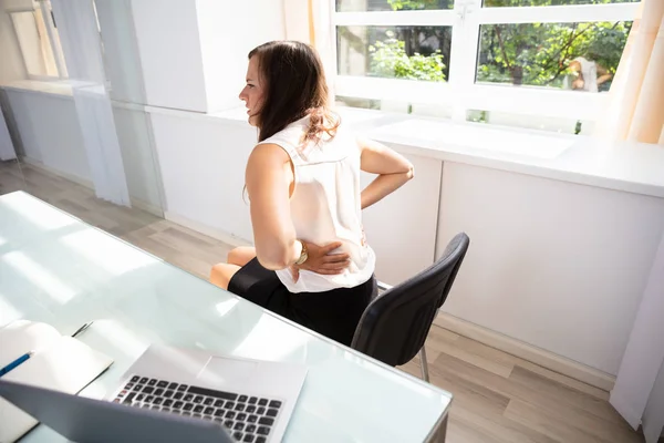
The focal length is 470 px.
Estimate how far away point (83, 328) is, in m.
0.923
